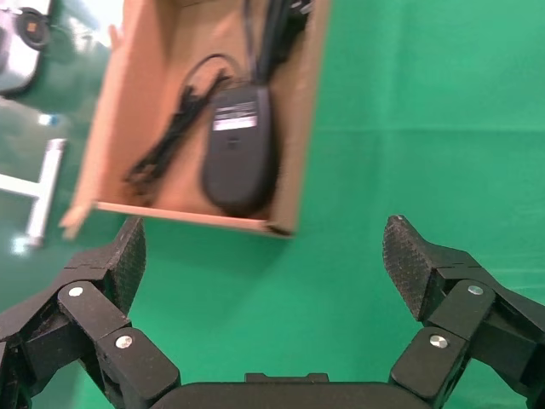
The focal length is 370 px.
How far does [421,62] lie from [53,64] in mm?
2128

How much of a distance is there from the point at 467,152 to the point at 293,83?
148mm

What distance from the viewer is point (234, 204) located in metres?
0.281

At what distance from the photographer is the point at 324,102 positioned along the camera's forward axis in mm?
312

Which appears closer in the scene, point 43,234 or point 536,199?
point 536,199

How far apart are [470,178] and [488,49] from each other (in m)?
0.091

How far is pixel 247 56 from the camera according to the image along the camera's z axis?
348mm

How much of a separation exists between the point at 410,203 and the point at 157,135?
25.7 cm

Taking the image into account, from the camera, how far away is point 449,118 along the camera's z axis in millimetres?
268

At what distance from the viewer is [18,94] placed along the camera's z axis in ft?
6.428

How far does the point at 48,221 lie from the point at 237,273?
167.6 cm

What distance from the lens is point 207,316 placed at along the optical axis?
32.4 cm

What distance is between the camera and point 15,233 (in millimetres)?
1743

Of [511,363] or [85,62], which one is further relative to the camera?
[85,62]

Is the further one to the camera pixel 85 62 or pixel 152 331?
pixel 85 62

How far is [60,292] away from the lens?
0.329 feet

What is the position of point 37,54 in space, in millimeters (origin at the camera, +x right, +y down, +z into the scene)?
(-1241, -797, 1859)

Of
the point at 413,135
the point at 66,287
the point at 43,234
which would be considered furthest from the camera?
the point at 43,234

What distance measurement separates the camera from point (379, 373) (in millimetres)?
256

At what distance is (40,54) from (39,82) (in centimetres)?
16.5

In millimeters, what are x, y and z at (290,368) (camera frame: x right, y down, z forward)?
(13, 126, 284)

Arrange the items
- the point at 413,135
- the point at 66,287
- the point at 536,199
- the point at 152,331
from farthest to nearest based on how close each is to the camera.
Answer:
the point at 152,331 → the point at 413,135 → the point at 536,199 → the point at 66,287

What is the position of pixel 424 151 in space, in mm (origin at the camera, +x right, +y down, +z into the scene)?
(107, -38, 271)
